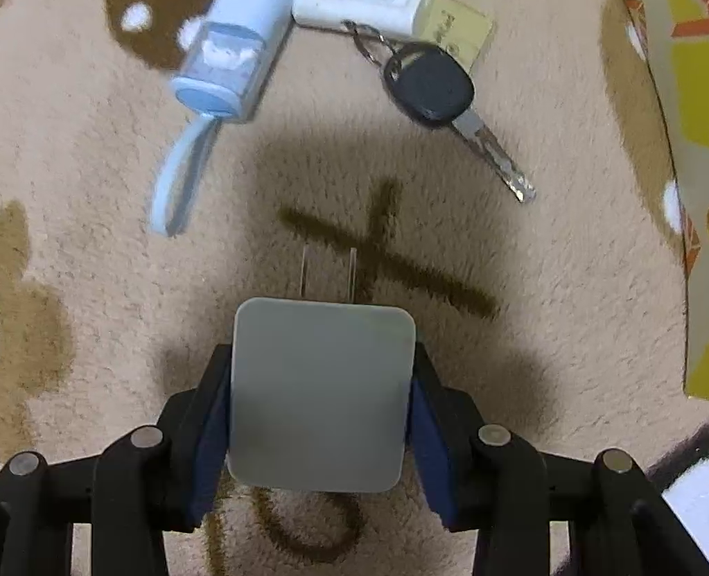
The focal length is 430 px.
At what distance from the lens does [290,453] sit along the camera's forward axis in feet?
0.33

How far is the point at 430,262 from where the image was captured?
0.462ft

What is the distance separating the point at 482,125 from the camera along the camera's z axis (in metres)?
0.14

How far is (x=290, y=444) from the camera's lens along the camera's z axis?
10.0 centimetres

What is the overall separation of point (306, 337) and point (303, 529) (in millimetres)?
84

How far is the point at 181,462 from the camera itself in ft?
0.23

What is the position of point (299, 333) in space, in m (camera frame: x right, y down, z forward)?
(-0.013, 0.011, 0.103)

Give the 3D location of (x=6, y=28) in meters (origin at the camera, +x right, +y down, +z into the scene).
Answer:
(-0.210, -0.153, 0.157)

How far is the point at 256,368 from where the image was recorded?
10.1 centimetres

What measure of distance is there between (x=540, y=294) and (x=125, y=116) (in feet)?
0.57

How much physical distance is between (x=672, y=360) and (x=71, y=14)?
12.64 inches

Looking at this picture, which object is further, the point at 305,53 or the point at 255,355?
the point at 305,53

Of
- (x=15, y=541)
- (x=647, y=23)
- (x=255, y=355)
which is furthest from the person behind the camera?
(x=647, y=23)

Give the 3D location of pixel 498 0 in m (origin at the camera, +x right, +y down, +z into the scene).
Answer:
(0.063, -0.117, 0.142)

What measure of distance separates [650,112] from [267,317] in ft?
0.56

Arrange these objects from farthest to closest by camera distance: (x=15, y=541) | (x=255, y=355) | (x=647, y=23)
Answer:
(x=647, y=23), (x=255, y=355), (x=15, y=541)

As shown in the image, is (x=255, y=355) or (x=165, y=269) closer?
(x=255, y=355)

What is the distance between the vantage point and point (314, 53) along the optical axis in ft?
0.48

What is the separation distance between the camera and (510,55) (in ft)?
0.46

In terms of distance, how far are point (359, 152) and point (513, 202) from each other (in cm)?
5.7

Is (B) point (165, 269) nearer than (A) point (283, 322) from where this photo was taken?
No

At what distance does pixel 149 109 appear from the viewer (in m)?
0.15

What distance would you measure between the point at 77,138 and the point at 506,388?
196 millimetres
